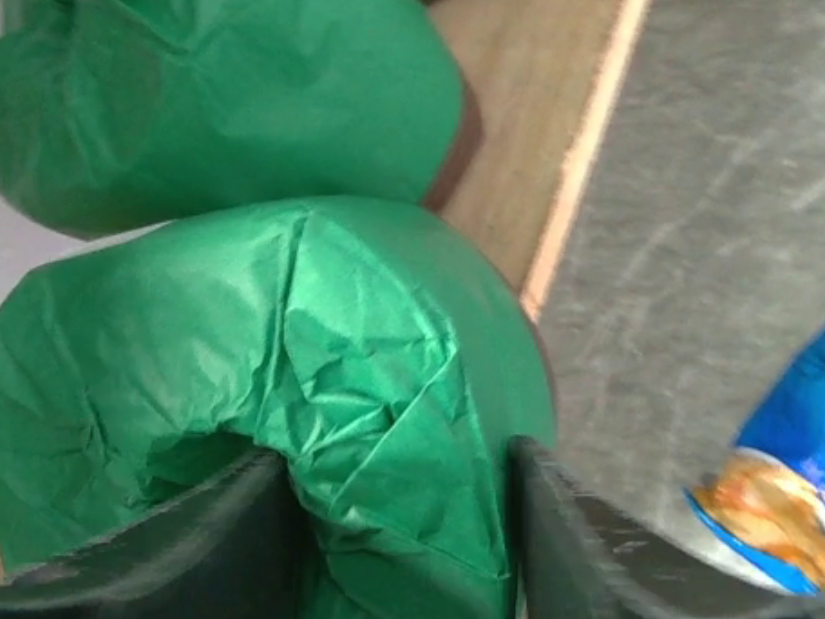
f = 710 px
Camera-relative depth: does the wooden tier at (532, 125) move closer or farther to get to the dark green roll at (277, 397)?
closer
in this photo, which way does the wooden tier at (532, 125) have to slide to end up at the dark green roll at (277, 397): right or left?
left
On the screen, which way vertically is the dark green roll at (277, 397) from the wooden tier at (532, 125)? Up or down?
down
